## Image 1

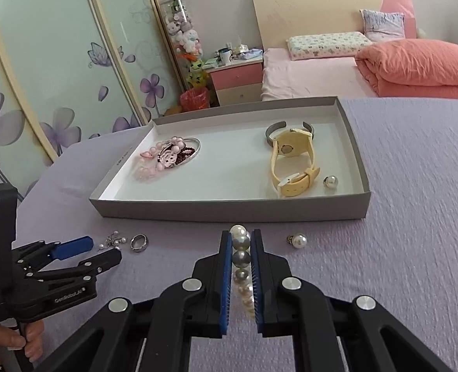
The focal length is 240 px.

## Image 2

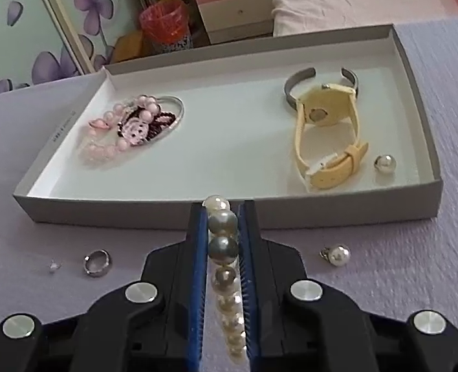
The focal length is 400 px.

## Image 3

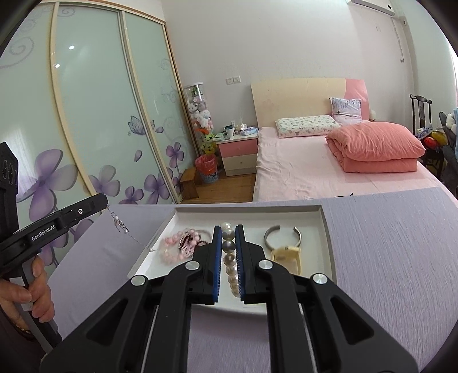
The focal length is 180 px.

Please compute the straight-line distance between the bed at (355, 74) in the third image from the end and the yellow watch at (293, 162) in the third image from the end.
1.236 metres

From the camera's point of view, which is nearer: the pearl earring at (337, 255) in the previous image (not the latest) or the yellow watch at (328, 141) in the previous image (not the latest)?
the pearl earring

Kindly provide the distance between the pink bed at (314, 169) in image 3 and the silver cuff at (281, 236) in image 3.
0.897 metres

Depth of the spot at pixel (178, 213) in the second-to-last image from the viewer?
0.262 metres

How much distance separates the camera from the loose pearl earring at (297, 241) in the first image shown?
0.195 metres

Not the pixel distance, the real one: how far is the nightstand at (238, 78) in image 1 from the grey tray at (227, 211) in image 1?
1.836 metres

